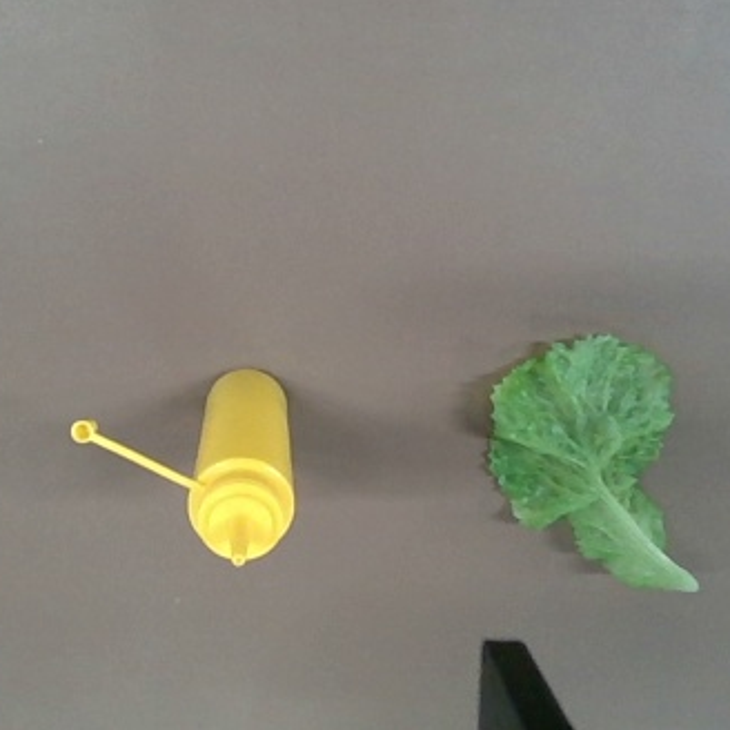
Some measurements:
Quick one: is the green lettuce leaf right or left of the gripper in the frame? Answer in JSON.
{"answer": "right"}

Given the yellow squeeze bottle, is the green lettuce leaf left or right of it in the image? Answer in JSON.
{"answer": "right"}

